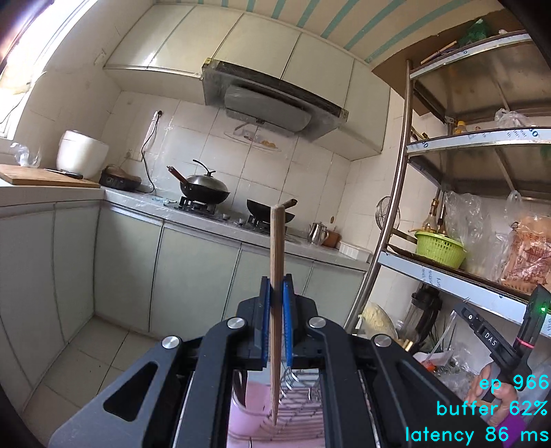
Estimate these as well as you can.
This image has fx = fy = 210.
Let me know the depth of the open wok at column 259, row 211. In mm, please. roughly 1233mm
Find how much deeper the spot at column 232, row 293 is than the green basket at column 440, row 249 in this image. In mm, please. roughly 553mm
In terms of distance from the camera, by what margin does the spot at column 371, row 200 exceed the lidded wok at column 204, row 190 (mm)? roughly 222mm
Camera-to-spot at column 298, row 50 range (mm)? roughly 1064mm
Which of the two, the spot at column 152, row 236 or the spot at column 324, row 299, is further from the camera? the spot at column 324, row 299
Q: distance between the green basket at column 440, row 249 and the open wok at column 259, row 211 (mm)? roughly 962mm
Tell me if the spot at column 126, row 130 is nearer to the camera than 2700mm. yes
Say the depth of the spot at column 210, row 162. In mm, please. roughly 1433mm
